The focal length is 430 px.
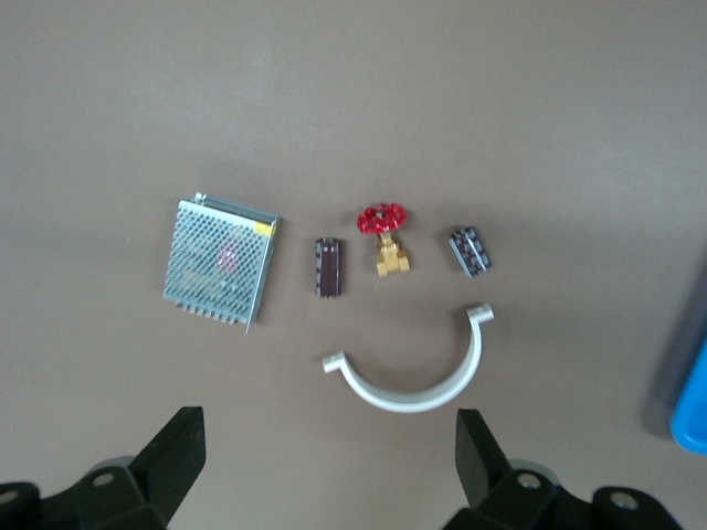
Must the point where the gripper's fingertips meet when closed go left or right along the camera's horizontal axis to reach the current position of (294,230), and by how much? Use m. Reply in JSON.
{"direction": "left", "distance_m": 0.059}

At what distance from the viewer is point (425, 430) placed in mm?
525

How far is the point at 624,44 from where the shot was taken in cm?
41.6

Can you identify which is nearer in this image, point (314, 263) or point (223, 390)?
point (314, 263)

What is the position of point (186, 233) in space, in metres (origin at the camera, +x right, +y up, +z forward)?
(-0.180, 0.038, 0.449)

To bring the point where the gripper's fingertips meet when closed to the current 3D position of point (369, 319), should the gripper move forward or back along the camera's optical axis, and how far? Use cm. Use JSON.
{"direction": "forward", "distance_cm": 33.1}

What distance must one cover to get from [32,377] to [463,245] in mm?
549

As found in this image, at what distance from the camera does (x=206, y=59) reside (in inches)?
17.19

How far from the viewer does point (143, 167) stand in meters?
0.47

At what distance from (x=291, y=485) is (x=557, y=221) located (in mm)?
458

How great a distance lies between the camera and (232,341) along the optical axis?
51.0 centimetres

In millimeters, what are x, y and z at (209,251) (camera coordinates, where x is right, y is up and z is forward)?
(-156, 20, 453)

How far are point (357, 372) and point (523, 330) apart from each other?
7.81 inches

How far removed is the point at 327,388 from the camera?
0.52 meters

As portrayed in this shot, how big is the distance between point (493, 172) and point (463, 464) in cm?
37.0

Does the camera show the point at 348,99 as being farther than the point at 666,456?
No

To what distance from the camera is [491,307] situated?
48.4 centimetres

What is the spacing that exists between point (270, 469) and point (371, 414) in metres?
0.15

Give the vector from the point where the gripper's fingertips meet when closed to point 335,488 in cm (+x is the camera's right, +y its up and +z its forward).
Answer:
(-1.8, -22.1, 38.7)

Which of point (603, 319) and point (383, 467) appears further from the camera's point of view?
point (383, 467)

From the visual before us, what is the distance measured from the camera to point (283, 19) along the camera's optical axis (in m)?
0.42

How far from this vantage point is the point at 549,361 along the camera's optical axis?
0.50 meters

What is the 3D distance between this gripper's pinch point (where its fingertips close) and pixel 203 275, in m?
0.34

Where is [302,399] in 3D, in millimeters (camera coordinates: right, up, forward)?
(-67, -158, 523)

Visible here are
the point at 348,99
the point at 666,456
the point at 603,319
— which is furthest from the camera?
the point at 666,456

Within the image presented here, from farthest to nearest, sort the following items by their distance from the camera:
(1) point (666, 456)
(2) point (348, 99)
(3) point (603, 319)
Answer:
(1) point (666, 456) → (3) point (603, 319) → (2) point (348, 99)

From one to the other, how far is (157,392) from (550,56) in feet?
1.91
